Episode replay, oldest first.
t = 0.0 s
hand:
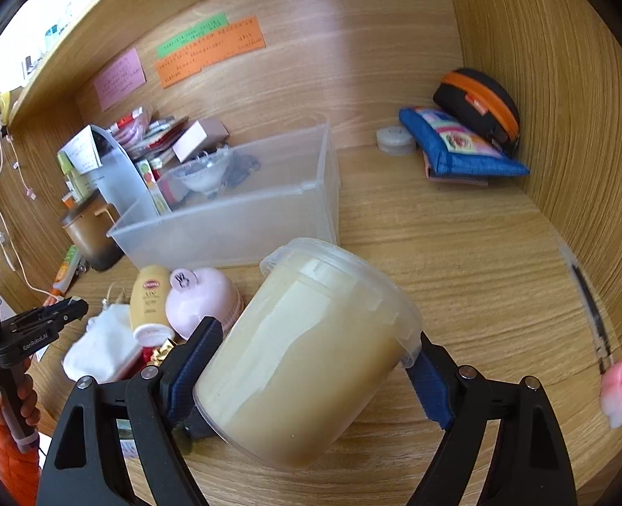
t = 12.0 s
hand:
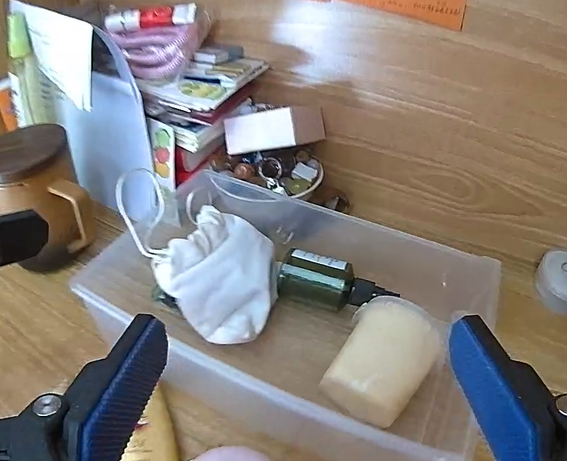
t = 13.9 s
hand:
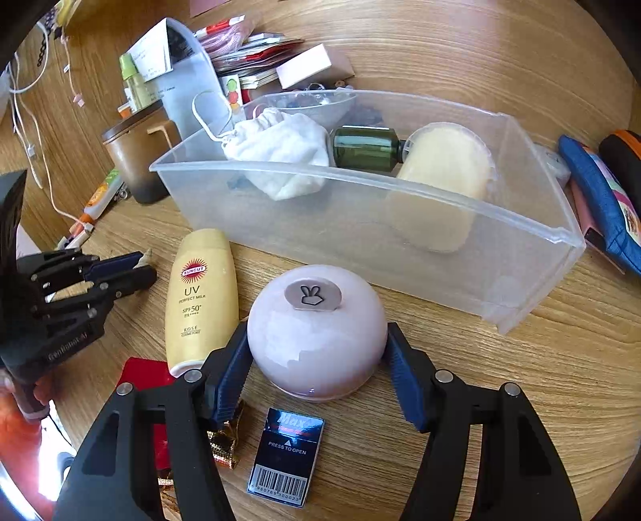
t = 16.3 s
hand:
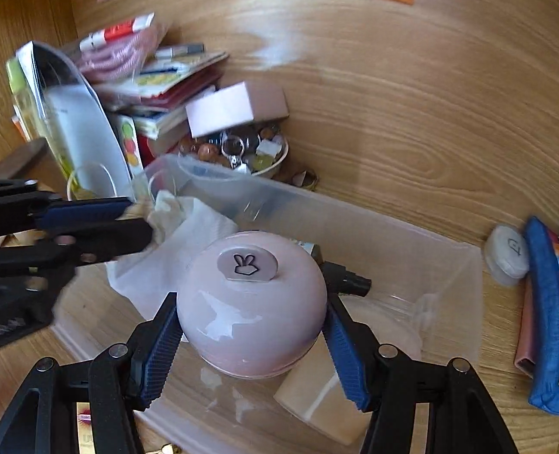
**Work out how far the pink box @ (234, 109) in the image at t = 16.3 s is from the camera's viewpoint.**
204 mm

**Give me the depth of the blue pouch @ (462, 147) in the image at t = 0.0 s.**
218 mm

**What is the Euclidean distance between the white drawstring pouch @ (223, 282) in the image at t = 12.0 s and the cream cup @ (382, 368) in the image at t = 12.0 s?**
125 mm

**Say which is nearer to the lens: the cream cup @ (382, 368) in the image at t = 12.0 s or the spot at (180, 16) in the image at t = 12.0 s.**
the cream cup @ (382, 368) in the image at t = 12.0 s

